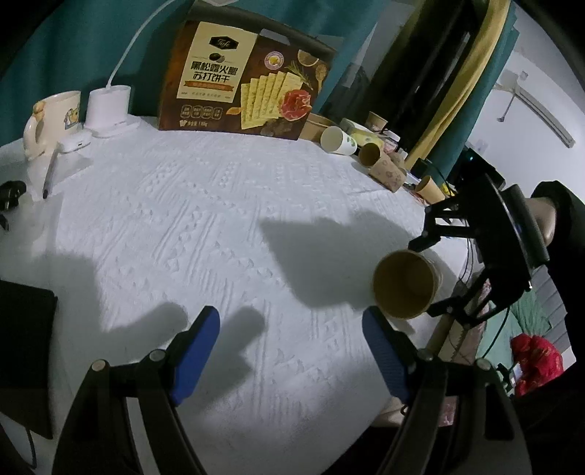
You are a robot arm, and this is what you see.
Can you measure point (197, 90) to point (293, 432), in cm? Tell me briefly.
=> Straight line: 47 centimetres.
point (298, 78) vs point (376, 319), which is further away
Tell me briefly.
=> Point (298, 78), I'd say.
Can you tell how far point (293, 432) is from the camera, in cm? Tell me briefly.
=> Depth: 11 centimetres.
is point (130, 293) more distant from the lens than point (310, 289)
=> No.
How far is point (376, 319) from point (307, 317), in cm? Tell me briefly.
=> Estimated: 9 centimetres.
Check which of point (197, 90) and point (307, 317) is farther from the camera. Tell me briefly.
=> Point (197, 90) is farther.
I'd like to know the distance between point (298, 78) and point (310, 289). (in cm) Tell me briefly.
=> 42 centimetres
